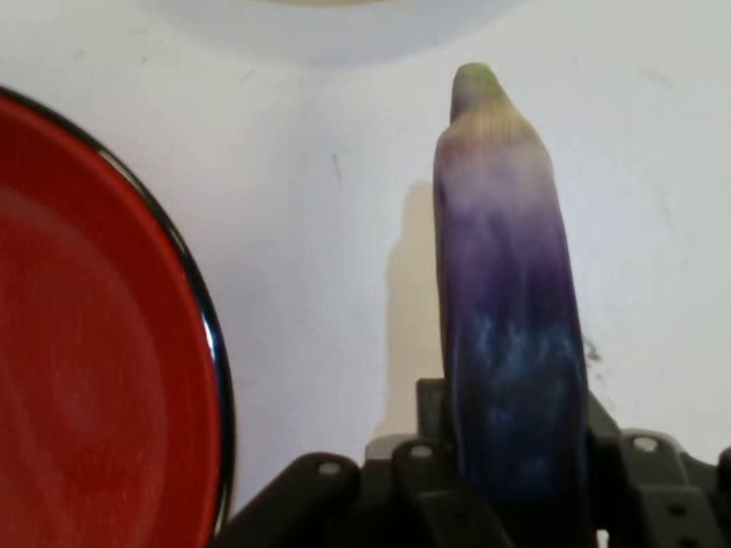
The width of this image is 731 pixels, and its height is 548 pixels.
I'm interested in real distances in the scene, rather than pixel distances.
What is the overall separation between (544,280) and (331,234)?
149 mm

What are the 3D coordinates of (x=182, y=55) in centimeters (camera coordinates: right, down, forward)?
(-6.7, -8.0, 29.8)

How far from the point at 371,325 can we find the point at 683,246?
0.359 ft

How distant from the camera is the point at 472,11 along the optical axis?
29.5 cm

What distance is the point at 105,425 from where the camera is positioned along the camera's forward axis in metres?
0.279

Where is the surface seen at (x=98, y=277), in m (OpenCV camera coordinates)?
(-0.093, 0.001, 0.282)

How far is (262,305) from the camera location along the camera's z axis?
0.285m

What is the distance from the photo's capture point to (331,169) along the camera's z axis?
290 millimetres

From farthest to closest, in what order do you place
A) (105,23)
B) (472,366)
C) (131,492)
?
1. (105,23)
2. (131,492)
3. (472,366)

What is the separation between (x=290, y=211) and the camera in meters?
0.288

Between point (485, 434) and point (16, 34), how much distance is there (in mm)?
248

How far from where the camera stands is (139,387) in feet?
0.916

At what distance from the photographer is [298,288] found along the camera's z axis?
0.934 ft

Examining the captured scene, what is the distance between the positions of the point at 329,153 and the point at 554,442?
0.566ft

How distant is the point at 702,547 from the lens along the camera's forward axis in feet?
0.333

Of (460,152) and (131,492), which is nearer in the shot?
(460,152)

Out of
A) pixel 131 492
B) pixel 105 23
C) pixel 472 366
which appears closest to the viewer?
pixel 472 366

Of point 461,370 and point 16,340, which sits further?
point 16,340

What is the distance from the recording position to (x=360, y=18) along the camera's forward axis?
11.68 inches

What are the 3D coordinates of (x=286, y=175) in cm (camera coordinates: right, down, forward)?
(-2.8, -3.5, 29.0)

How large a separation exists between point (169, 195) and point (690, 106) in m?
0.185

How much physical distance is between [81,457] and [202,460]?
2.02 inches
